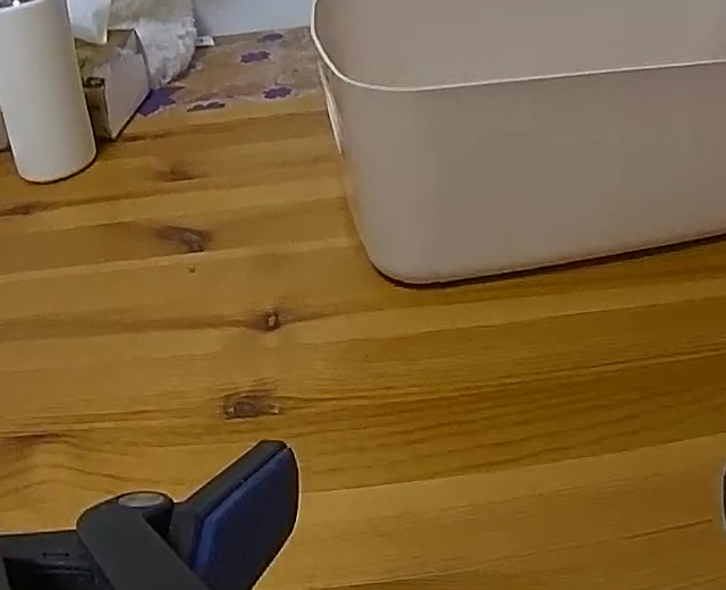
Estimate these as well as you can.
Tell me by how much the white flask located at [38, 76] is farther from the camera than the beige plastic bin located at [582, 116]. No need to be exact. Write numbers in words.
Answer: One hundred seventy-three millimetres.
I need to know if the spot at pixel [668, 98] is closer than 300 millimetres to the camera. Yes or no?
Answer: No.
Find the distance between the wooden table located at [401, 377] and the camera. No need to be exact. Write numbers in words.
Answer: Three hundred eighty-eight millimetres.
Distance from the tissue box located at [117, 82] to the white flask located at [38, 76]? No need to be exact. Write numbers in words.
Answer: One hundred one millimetres.
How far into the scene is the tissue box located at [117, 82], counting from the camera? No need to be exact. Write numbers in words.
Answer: Six hundred forty-four millimetres.
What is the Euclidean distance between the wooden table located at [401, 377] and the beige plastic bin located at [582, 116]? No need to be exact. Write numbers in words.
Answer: One hundred forty-seven millimetres.
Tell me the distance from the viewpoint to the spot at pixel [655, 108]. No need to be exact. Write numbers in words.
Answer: Three hundred eighty millimetres.
